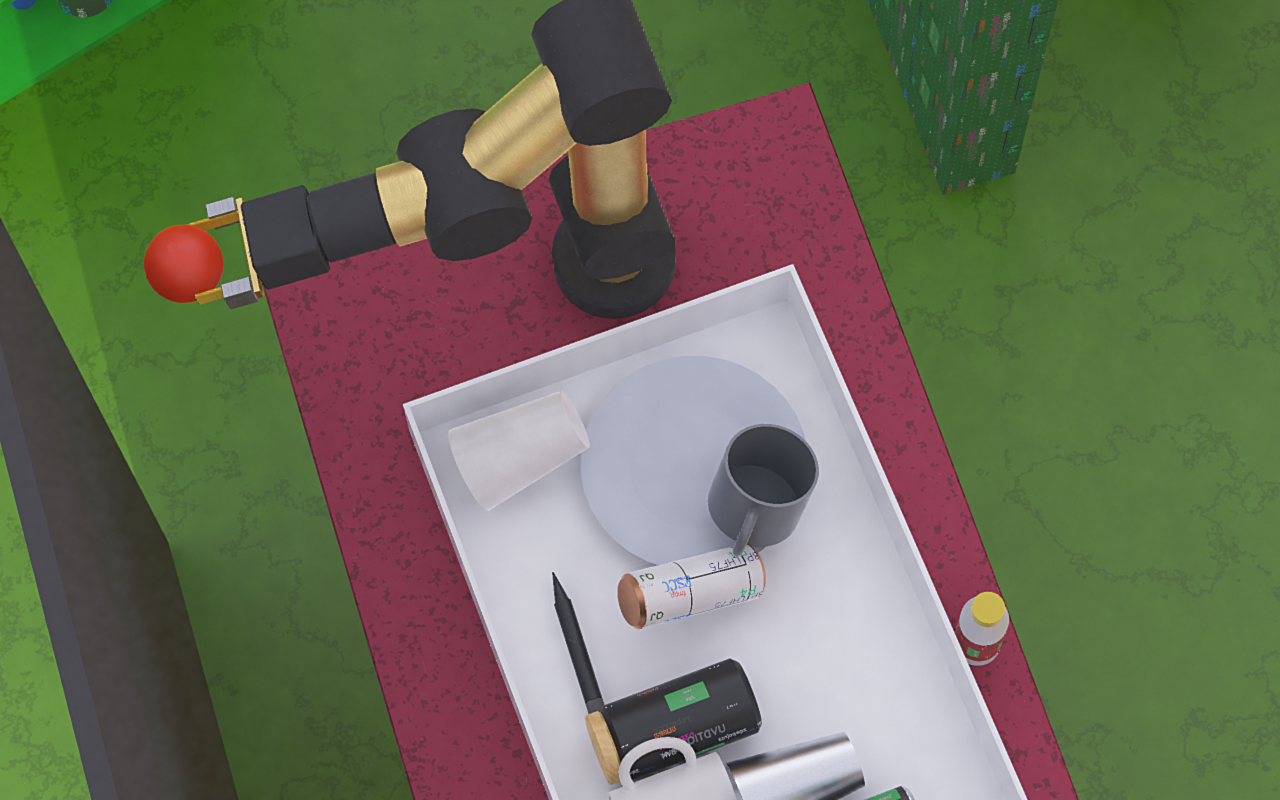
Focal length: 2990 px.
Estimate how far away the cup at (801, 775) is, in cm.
275.5
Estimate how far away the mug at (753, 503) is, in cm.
283.3
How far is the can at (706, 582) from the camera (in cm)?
284.9
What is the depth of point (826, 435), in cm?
290.1
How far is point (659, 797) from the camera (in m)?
2.709
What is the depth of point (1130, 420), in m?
3.753
